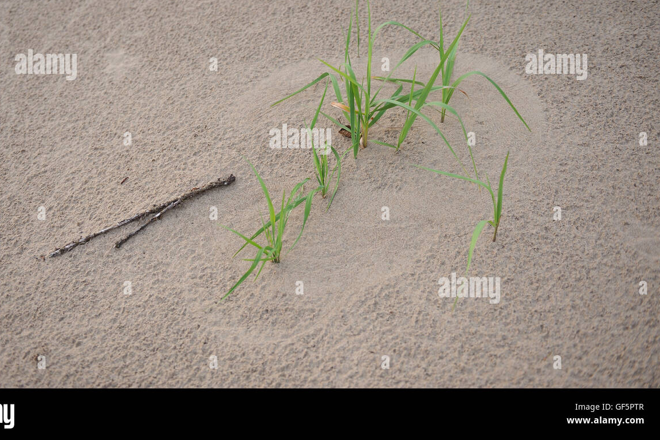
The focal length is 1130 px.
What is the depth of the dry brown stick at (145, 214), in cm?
130.8
